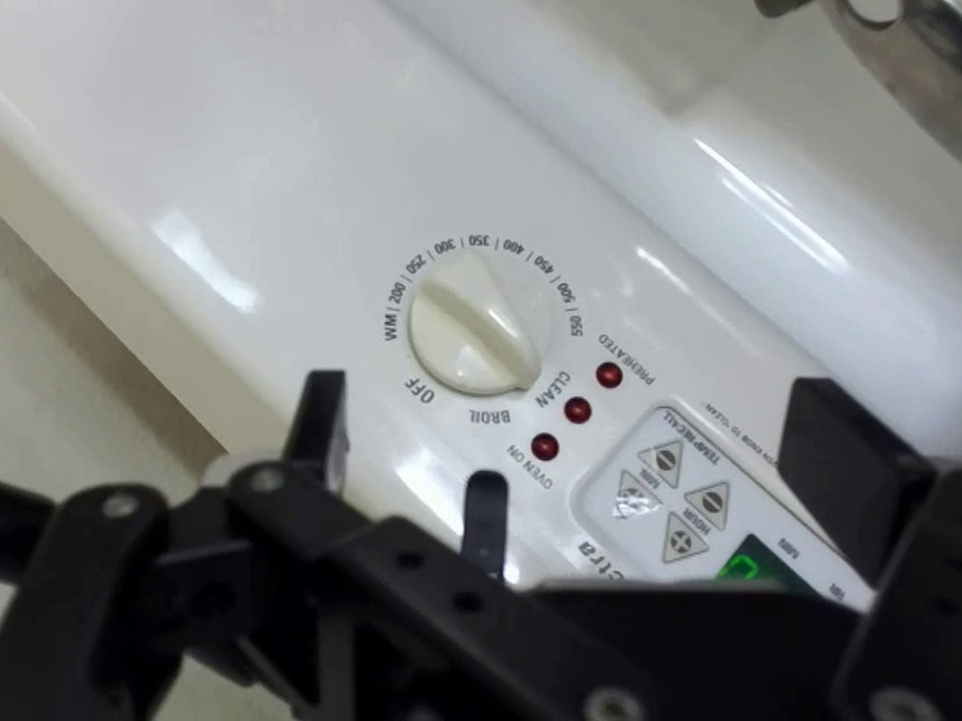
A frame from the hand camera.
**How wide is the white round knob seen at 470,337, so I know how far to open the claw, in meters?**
Something like 0.04 m.

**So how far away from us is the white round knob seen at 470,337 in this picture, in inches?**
Maybe 11 in.

